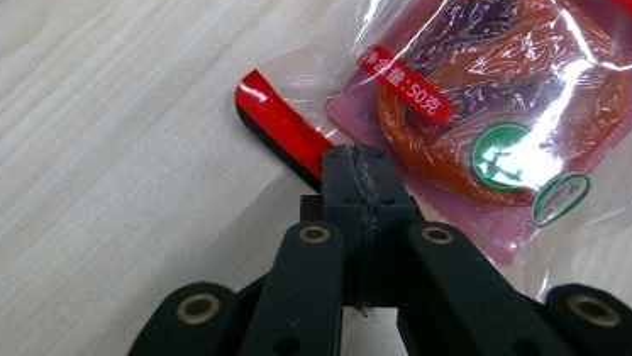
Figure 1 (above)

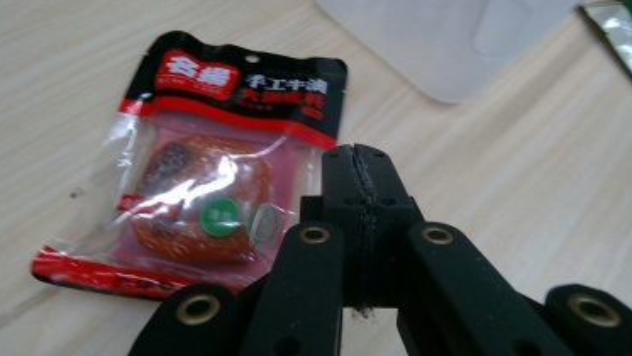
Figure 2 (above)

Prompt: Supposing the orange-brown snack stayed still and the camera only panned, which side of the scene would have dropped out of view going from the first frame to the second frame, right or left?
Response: left

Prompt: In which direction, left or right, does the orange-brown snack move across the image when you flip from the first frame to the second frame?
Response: left

